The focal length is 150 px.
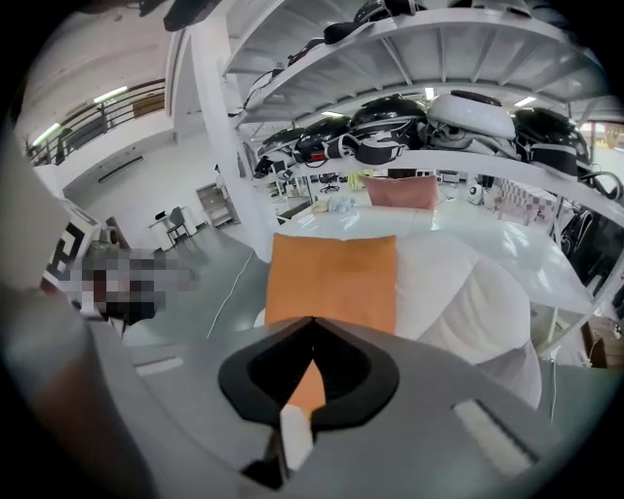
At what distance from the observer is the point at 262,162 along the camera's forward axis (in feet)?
2.360

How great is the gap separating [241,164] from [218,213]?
3647 mm

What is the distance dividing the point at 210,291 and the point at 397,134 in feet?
5.552

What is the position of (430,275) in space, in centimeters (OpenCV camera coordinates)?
(30.1, 7.7, 32.0)

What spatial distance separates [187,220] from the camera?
10.019 ft

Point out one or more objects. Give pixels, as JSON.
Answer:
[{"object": "white seat", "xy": [458, 291]}]

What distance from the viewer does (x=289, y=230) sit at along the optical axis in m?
1.055

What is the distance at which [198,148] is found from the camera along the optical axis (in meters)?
2.962

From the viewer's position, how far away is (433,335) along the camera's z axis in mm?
307

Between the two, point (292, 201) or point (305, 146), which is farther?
point (292, 201)

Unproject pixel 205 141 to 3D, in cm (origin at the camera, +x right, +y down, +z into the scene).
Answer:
(-302.9, -289.4, 301.8)

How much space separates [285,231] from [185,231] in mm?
3776

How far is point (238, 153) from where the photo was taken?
2.798 feet

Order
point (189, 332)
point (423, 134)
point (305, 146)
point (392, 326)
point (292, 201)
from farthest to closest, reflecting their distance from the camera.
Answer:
1. point (292, 201)
2. point (189, 332)
3. point (305, 146)
4. point (423, 134)
5. point (392, 326)

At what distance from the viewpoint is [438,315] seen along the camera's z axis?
0.306 metres

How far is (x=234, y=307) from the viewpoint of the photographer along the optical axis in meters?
0.947

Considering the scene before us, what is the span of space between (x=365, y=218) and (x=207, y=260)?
6.687 ft

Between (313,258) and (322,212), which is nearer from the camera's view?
(313,258)
